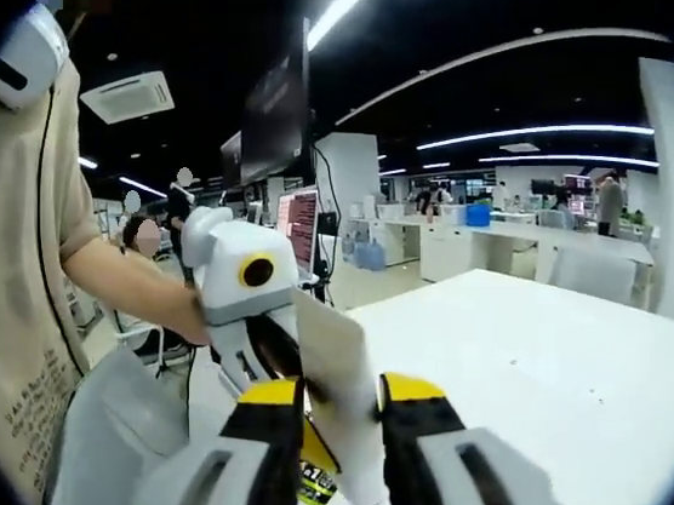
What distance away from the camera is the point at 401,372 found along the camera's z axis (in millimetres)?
442

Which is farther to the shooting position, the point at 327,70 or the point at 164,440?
the point at 327,70

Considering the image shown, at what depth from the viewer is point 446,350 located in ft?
1.613

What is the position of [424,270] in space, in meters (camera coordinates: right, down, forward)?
(1.087, 0.219, 3.020)

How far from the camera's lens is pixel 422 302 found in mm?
773

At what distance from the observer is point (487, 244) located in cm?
249.9

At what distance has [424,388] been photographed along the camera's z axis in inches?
3.46

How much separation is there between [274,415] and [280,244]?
0.384 ft

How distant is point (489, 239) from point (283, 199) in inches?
98.48

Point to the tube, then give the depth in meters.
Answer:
(342, 374), 0.093 meters

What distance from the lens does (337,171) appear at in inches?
173.56

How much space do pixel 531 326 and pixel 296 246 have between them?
0.703 m

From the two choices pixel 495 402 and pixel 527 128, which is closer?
pixel 495 402

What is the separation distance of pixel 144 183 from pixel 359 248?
4.476 metres

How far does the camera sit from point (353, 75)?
2.657 metres

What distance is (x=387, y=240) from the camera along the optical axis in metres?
3.781

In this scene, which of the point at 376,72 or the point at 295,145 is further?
the point at 376,72

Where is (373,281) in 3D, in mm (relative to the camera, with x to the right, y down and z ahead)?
(473, 371, 3224)
